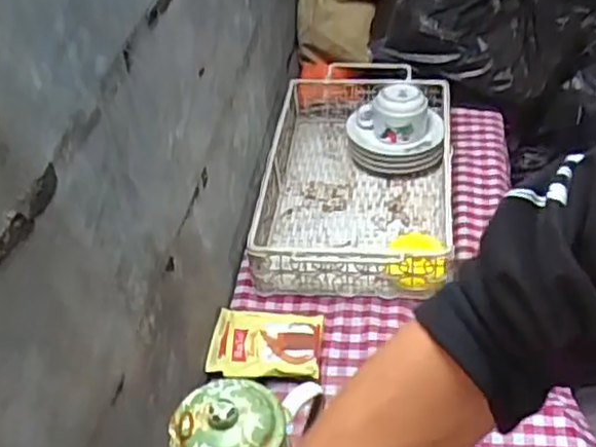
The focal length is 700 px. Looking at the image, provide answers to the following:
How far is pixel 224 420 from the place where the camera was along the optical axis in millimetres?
558

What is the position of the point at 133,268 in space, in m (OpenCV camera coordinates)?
(-0.137, 0.038, 0.598)

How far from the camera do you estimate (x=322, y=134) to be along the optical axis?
3.809ft

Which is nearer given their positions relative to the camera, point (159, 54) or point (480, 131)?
point (159, 54)

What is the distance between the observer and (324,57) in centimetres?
124.4

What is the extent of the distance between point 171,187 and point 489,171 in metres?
0.578

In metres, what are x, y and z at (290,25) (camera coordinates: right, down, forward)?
(-0.011, -0.320, 1.173)

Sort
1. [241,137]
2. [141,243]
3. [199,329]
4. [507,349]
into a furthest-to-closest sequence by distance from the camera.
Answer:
[241,137] → [199,329] → [141,243] → [507,349]

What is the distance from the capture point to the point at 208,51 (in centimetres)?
77.8

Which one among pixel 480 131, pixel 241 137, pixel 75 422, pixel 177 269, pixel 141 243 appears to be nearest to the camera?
pixel 75 422

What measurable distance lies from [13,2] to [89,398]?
0.278 metres

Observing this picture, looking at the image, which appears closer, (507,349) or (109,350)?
(507,349)

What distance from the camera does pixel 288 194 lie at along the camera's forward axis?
1.039 m

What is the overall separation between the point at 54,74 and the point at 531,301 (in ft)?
1.087

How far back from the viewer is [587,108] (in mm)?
1211

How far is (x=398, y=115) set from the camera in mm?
1035

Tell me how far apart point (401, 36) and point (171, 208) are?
0.647 metres

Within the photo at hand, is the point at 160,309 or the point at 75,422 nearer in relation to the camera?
the point at 75,422

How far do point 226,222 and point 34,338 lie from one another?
1.494 ft

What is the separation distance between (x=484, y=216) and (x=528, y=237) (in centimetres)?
69.1

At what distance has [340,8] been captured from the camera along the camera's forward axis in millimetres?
1242

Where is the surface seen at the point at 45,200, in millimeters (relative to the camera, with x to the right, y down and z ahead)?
(-160, -14, 464)

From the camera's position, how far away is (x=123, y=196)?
1.911ft
